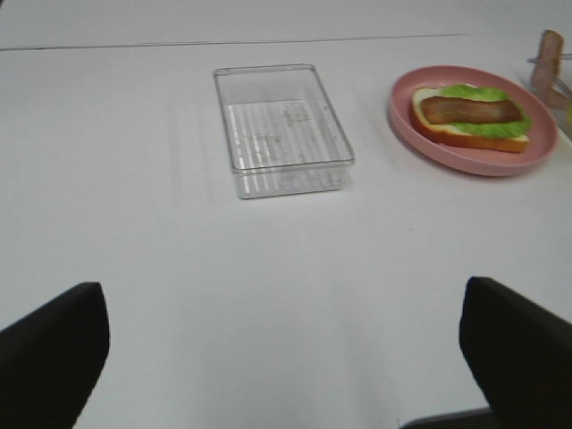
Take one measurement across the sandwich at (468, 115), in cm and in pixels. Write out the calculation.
Actual span ≈ 14.7 cm
Endpoints: (412, 110), (531, 122)
Apparent span = sqrt((531 - 412)^2 + (122 - 110)^2) = 120 px
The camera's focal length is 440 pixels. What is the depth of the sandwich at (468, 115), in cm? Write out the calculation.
Distance from the camera = focal length * actual span / apparent span = 440 * 14.7 / 120 = 53.9 cm
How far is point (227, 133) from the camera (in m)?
0.514
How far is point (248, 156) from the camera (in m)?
0.525
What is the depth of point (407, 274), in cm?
42.5
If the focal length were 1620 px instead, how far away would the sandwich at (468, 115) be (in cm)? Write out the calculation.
Distance from the camera = focal length * actual span / apparent span = 1620 * 14.7 / 120 = 198.4 cm
